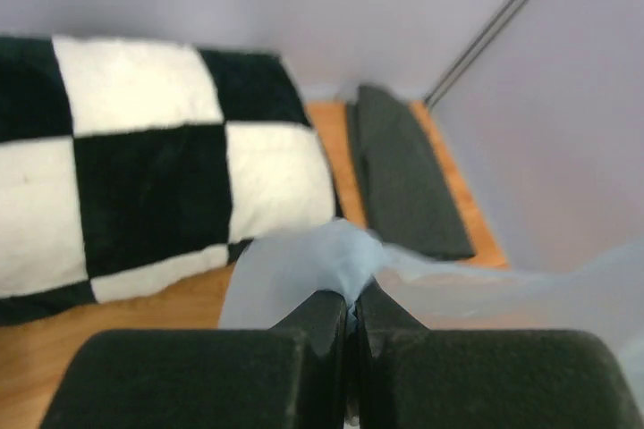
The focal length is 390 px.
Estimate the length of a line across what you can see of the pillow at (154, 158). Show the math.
Real size: about 29.7 cm
Endpoints: (154, 42), (154, 292)
Apparent size = 292 - 42 = 250 px
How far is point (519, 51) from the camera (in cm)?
80.0
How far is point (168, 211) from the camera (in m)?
0.407
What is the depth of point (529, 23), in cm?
77.0
